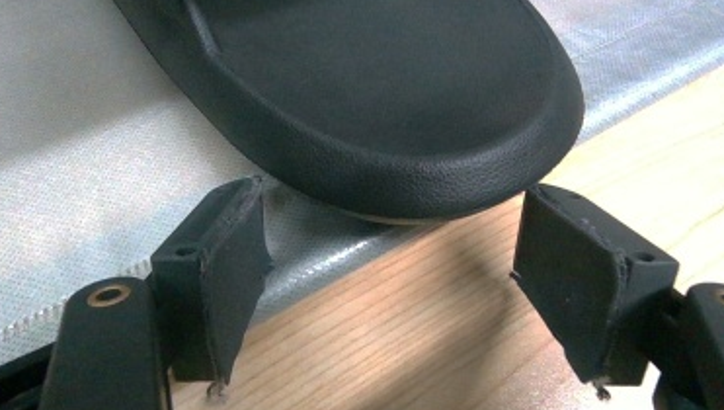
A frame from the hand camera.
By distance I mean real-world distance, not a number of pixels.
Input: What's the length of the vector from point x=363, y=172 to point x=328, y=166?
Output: ~0.7 centimetres
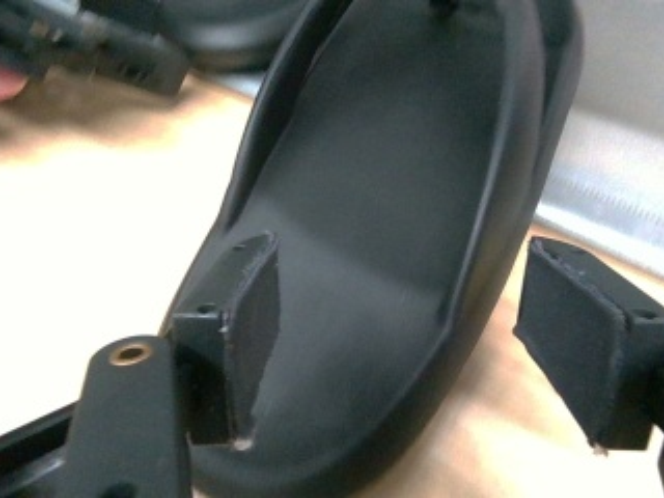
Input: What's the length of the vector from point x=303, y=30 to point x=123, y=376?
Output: ~17.0 centimetres
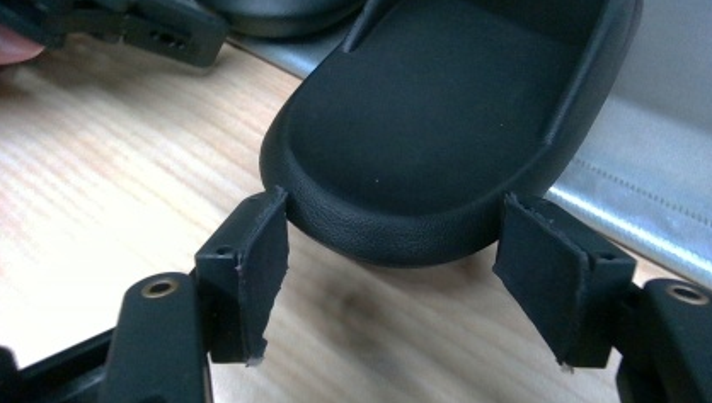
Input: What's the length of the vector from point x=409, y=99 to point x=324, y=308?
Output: ~7.7 centimetres
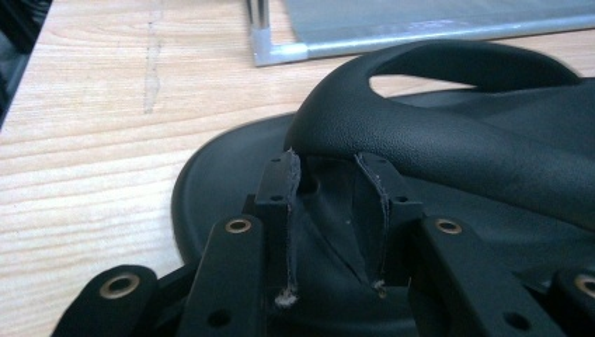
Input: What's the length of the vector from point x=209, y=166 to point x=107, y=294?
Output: ~10.9 centimetres
